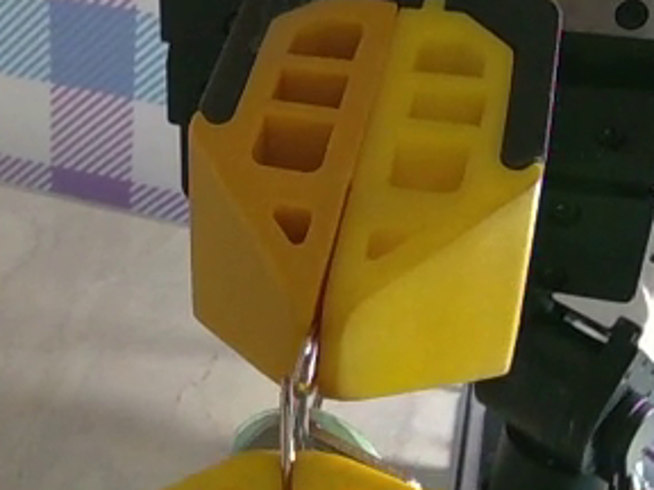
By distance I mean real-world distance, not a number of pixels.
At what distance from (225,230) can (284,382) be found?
0.022 m

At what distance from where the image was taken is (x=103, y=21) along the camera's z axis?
80.6cm

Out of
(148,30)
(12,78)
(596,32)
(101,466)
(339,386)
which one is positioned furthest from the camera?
(12,78)

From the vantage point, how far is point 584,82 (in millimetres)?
173

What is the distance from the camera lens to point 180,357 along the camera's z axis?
0.638 meters

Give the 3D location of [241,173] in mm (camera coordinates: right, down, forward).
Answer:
(-12, -10, 121)

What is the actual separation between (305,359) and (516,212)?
3.4 cm

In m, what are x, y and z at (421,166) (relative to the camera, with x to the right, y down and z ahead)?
(0.013, -0.011, 0.125)

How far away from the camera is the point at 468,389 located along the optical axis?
64.9 centimetres

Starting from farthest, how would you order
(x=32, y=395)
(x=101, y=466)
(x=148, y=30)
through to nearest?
(x=148, y=30) → (x=32, y=395) → (x=101, y=466)

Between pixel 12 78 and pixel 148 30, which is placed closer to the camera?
pixel 148 30

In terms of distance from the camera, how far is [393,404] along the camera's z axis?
0.624 m

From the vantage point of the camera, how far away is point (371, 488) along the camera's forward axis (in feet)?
0.277

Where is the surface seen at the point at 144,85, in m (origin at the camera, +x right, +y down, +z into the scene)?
(-0.173, -0.152, 0.828)

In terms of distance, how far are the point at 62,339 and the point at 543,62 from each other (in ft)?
1.838

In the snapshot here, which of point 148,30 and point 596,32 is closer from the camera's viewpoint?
point 596,32

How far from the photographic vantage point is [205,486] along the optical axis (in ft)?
0.276

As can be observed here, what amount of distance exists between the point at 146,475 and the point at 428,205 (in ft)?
1.517

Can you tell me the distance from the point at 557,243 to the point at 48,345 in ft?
1.688

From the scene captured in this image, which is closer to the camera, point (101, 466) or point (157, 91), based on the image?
point (101, 466)

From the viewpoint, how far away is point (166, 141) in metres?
0.852

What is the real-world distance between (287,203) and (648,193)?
0.297 feet

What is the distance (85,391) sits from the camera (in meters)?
0.595
